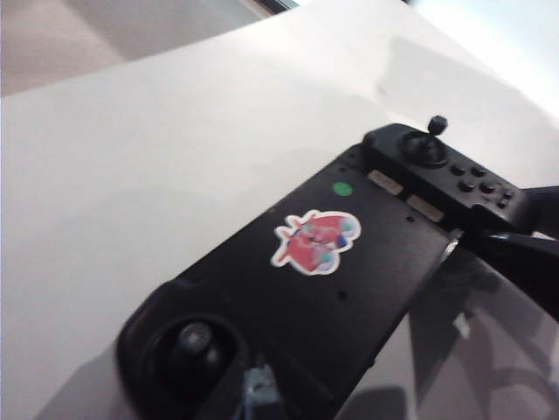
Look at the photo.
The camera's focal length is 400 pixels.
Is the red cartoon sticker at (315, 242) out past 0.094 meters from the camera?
Yes
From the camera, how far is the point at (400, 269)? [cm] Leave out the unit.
19.1
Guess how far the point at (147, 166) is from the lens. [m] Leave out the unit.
0.218
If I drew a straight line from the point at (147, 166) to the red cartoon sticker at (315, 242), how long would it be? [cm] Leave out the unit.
10.3
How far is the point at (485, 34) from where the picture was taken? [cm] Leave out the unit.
117.4
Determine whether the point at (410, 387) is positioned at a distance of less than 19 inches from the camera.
Yes
